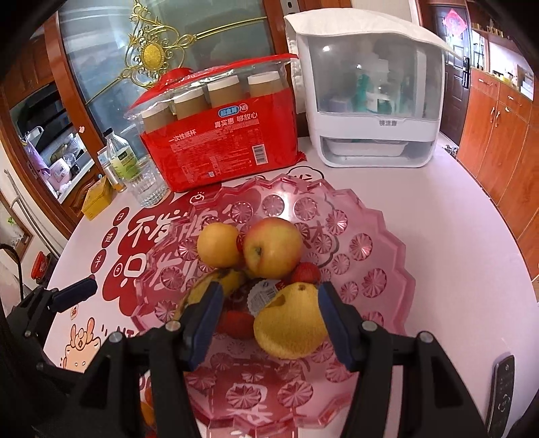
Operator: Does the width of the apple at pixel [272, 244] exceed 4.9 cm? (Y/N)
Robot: Y
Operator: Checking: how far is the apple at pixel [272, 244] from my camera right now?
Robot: roughly 19.9 cm
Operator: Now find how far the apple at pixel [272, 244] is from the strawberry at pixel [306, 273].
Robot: roughly 4.7 cm
